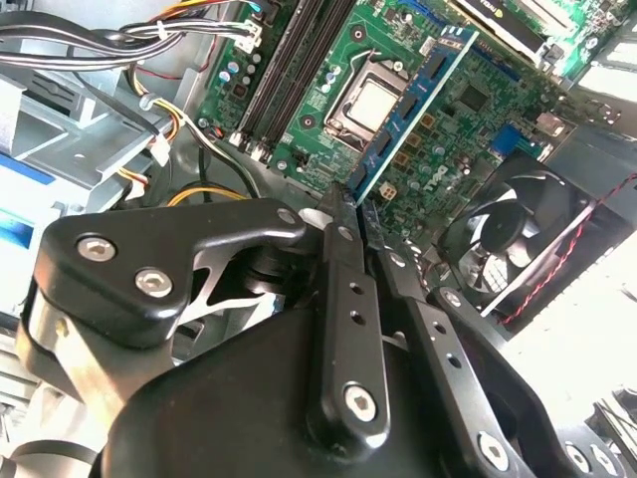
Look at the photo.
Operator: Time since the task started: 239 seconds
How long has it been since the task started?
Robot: 239 seconds
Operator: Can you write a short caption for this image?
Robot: A black robotic gripper reaches into an open computer case, its fingertips at a blue circuit stick above a green board.
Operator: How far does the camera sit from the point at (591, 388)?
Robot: 51.0 centimetres
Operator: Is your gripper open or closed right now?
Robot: Nearly closed
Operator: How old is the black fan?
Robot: I can't tell from the photo.
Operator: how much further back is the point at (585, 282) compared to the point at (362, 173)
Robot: 4.5 centimetres
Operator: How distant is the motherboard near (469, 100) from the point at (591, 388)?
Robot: 43.7 centimetres
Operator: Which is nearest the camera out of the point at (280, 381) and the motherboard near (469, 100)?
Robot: the point at (280, 381)
